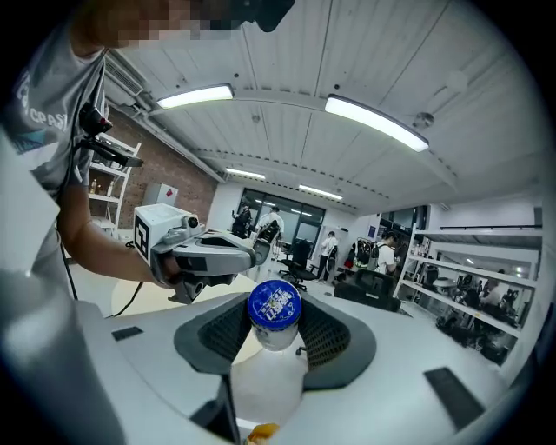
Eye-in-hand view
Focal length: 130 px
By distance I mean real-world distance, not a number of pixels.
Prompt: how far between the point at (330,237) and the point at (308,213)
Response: 1.50 m

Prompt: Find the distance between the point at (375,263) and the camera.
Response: 1.71 m

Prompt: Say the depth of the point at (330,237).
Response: 3.78 m

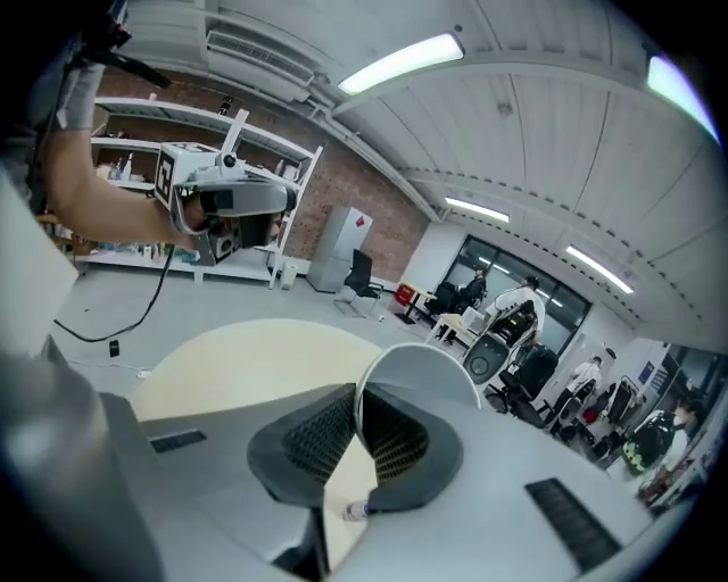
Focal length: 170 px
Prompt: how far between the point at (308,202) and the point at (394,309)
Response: 2.79 m

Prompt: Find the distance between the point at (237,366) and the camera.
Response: 0.42 m

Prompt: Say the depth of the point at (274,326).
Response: 0.62 m

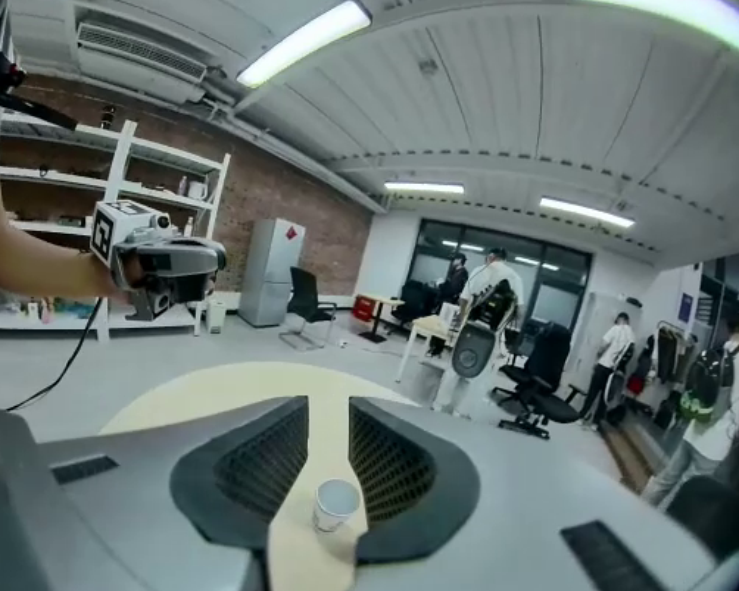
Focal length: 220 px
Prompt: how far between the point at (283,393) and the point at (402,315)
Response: 3.98 m

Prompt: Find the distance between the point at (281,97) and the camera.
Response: 1.88 m

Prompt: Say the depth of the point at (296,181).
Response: 3.17 m

